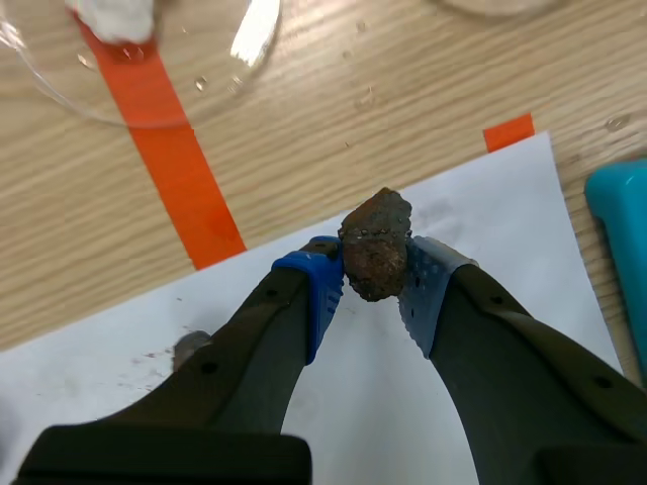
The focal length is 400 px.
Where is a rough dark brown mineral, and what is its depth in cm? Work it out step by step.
Pixel: (374, 232)
Opposite edges: (370, 300), (376, 194)
Apparent span = √((376 - 370)² + (300 - 194)²) = 106 px
Real span ≈ 3.9 cm
Distance = focal length × real span / apparent span = 400 × 3.9 / 106 = 14.7 cm
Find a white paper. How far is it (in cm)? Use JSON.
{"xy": [374, 411], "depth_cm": 15.9}
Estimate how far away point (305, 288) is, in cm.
11.4
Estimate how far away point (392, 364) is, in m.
0.157
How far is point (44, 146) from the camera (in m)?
0.136
